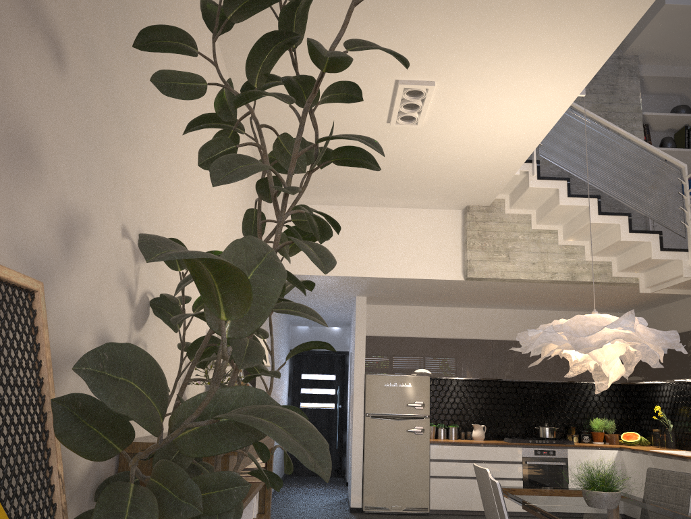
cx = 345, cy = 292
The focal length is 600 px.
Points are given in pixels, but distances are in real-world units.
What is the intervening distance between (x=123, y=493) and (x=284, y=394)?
923 centimetres

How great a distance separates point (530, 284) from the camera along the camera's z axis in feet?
22.5

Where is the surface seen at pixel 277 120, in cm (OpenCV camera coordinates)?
(-55, -138, 481)

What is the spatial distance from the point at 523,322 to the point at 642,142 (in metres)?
3.29

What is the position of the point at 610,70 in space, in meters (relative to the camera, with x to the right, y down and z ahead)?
(3.12, -2.61, 7.03)

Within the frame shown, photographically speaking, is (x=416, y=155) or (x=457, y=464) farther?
(x=457, y=464)

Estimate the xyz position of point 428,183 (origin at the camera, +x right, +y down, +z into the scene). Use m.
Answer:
(0.84, -1.11, 6.07)

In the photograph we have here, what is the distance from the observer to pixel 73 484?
185 centimetres

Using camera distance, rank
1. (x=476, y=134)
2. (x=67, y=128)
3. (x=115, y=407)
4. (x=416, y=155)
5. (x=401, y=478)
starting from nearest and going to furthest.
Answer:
(x=115, y=407) < (x=67, y=128) < (x=476, y=134) < (x=416, y=155) < (x=401, y=478)

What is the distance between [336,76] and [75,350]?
2.95 metres

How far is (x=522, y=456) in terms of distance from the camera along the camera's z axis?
25.0 ft

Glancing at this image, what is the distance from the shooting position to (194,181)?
3.26 metres

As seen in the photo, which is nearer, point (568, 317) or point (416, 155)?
point (416, 155)

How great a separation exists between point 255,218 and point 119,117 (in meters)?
0.65

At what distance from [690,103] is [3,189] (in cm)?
816

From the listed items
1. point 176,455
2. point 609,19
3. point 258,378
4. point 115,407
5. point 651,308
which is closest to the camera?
point 115,407

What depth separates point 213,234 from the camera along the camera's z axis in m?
3.84

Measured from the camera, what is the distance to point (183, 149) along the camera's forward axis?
3.03 m

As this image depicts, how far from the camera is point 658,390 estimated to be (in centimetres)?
789

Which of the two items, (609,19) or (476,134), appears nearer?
(609,19)

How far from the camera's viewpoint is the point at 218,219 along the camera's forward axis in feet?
13.0

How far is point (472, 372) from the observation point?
26.4 ft

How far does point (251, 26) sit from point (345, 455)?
8.62 m
